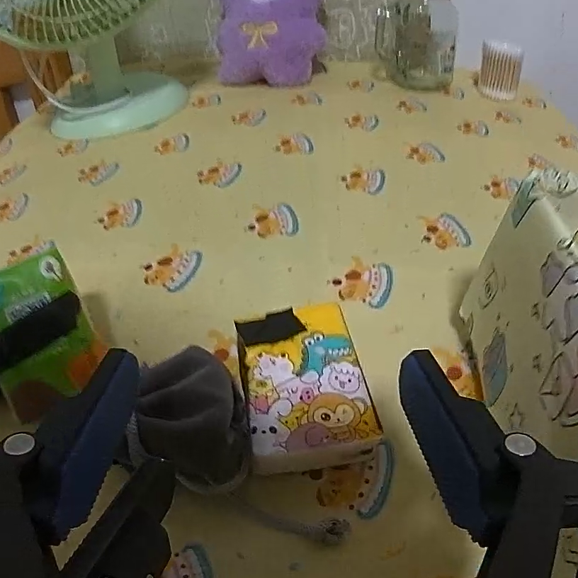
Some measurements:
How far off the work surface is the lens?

Around 0.178 metres

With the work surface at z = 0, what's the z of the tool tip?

Around 0.068 metres

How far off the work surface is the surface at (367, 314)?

Around 0.000 metres

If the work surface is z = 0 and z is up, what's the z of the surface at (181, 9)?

Around 0.091 metres

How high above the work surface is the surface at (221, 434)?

Around 0.031 metres

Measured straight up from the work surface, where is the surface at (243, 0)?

Around 0.109 metres

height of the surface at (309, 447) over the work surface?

Around 0.023 metres

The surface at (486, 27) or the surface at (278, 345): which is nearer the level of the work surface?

The surface at (278, 345)

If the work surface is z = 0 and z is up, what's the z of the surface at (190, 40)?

Around 0.041 metres

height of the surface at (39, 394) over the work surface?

Around 0.022 metres

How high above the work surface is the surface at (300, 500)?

Around 0.000 metres

